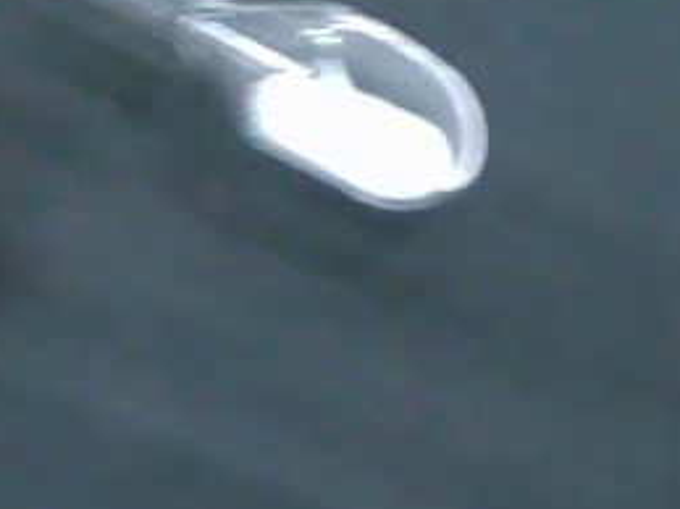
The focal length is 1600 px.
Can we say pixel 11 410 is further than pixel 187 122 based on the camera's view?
No

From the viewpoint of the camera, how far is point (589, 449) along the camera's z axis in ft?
1.203

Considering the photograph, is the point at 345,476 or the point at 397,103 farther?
the point at 397,103

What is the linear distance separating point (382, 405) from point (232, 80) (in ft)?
0.266

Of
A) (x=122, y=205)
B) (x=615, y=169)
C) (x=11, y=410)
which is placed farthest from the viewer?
(x=615, y=169)

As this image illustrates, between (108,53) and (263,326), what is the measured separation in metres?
0.073

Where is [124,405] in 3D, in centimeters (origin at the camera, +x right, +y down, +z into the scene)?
(-4.5, 3.1, 33.0)

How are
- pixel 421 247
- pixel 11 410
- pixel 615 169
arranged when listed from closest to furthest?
pixel 11 410
pixel 421 247
pixel 615 169

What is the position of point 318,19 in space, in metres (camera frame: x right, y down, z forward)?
(-0.005, -0.052, 0.363)

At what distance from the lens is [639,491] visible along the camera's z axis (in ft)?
1.202

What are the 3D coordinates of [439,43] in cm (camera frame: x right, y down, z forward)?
(2.5, -5.2, 40.4)

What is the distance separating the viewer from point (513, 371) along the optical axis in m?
0.369

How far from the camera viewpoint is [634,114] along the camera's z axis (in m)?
0.418

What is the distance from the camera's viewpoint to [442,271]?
14.74 inches

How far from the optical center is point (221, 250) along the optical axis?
0.355 meters

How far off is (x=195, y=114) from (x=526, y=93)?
89mm

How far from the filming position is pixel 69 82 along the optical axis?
1.182 feet

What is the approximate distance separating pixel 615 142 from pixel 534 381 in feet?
0.247

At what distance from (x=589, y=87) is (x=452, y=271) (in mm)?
72

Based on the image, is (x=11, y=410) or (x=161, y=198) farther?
(x=161, y=198)

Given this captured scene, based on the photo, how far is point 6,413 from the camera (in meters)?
0.320

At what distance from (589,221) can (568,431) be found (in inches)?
2.28

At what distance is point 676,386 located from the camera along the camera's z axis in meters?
0.384
